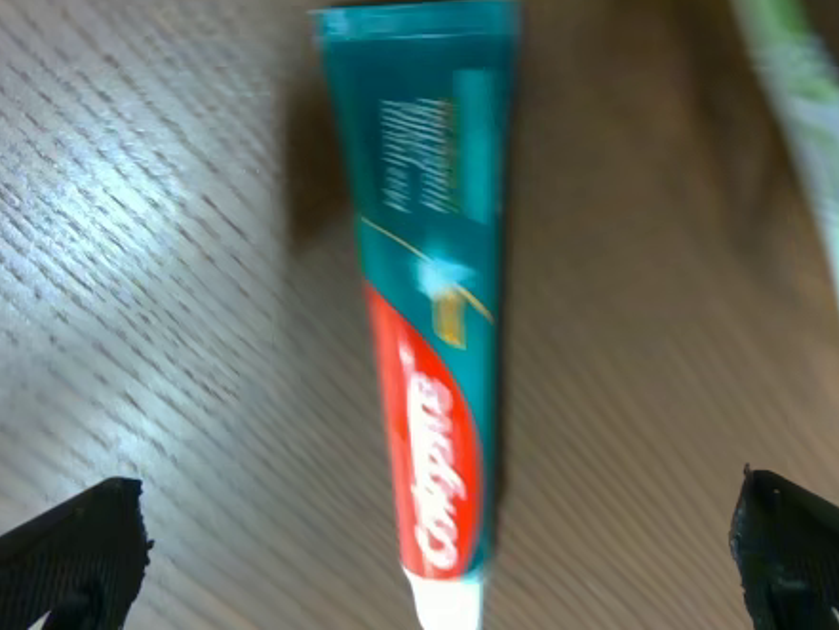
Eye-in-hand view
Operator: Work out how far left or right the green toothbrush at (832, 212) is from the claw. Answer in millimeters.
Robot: 91 millimeters to the right
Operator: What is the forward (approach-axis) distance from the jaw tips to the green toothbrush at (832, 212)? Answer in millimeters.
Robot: 60 millimeters
